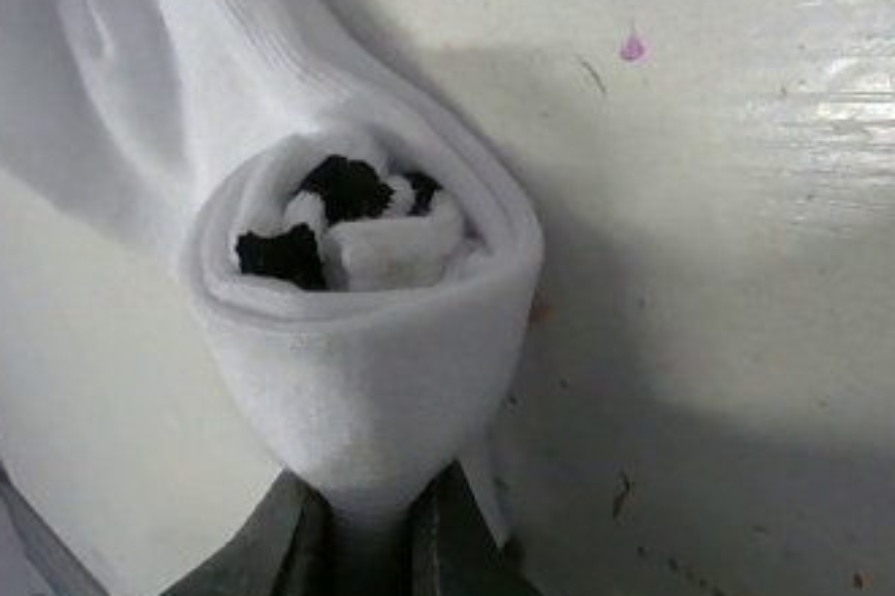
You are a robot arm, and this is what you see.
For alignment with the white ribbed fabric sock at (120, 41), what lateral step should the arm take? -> 4.3 cm to the left
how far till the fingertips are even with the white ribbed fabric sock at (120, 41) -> 6.5 cm
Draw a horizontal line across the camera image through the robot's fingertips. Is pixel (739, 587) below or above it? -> below
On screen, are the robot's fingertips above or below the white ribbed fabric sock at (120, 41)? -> below
